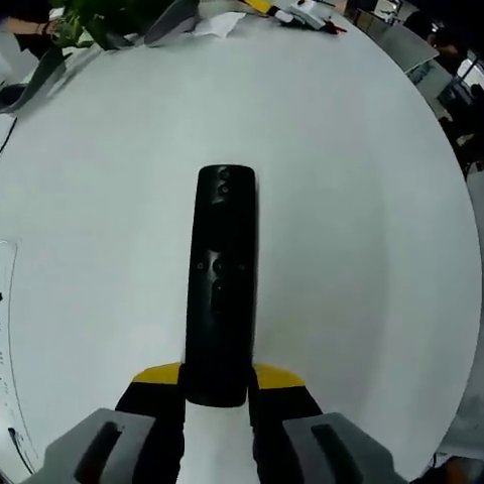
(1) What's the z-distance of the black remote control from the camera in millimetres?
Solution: 98 mm
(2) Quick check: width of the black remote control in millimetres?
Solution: 35 mm
